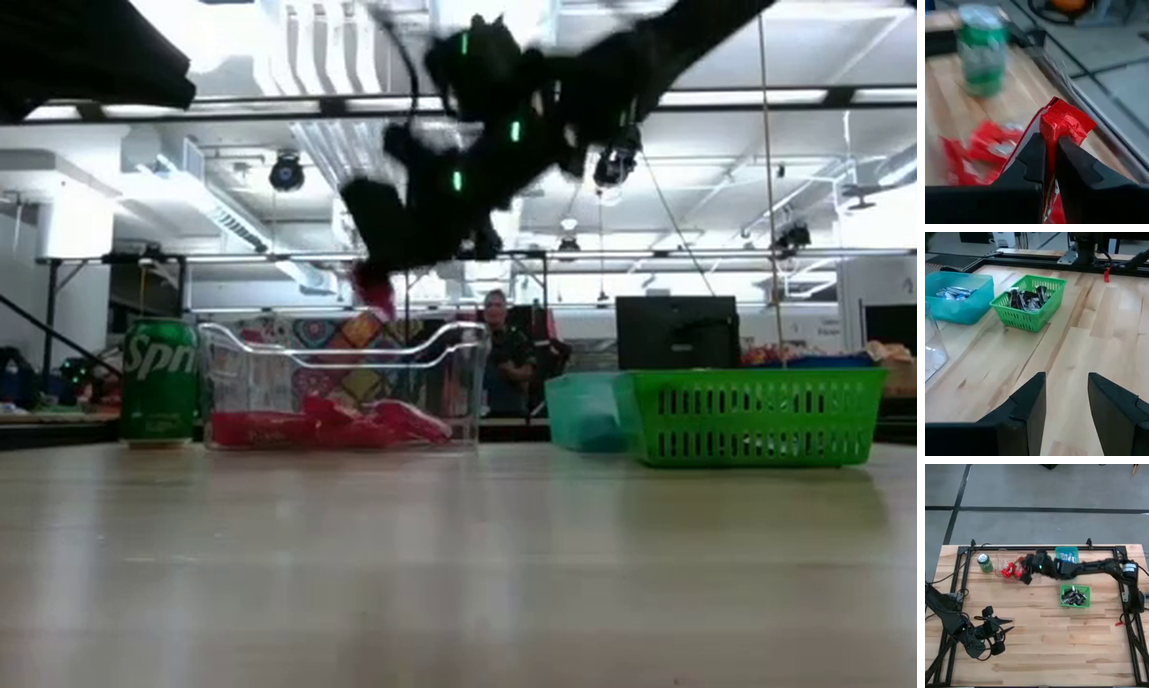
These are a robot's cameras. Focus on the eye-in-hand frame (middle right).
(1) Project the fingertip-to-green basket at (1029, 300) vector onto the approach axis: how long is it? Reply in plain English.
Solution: 35 cm forward.
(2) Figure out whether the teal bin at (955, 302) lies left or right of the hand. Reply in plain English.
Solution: Confirmed: left.
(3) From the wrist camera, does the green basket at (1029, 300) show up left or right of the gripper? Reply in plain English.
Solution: left
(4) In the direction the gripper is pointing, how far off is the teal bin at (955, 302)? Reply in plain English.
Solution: About 32 cm.
